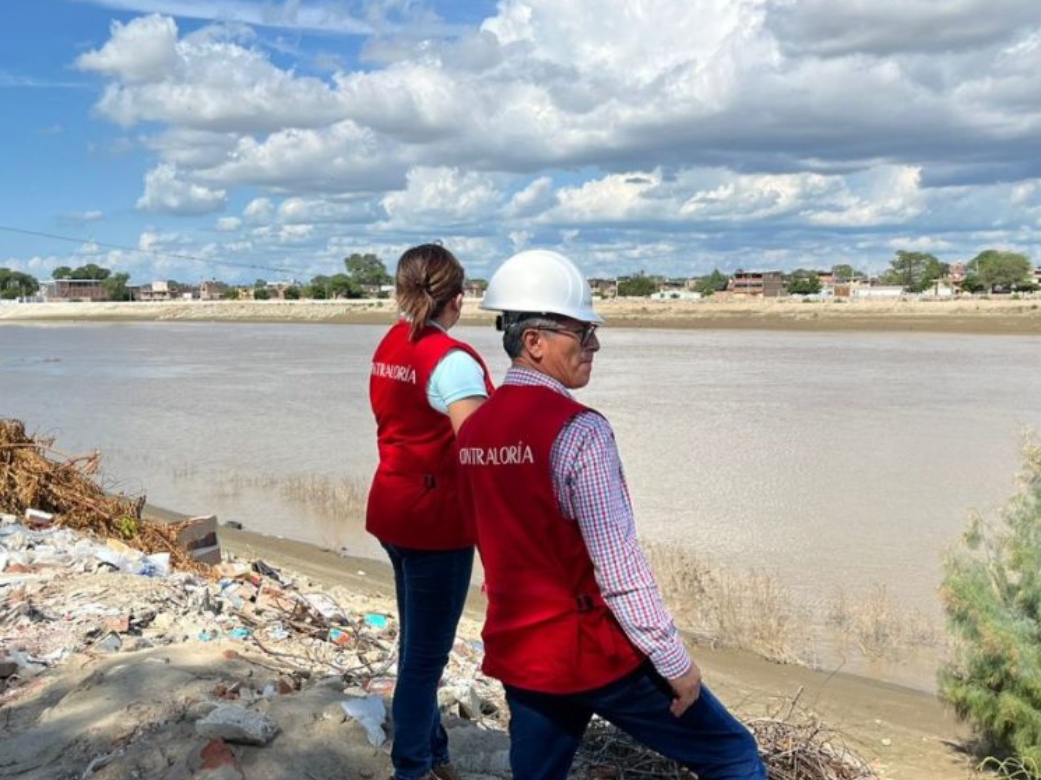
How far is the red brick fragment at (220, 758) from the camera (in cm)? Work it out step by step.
Opposite edges: (196, 764), (240, 764)
Real size: about 15.2 cm
Size in the image = 240 - 196 = 44 px
Focal length: about 1080 px
Distance from the camera = focal length * real size / size in the image = 1080 * 15.2 / 44 = 373.1 cm
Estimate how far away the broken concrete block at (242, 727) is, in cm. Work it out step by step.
Opposite edges: (198, 719), (277, 734)
Real size: about 28.6 cm
Size in the image = sqrt((277 - 198)^2 + (734 - 719)^2) = 80 px
Distance from the camera = focal length * real size / size in the image = 1080 * 28.6 / 80 = 386.1 cm
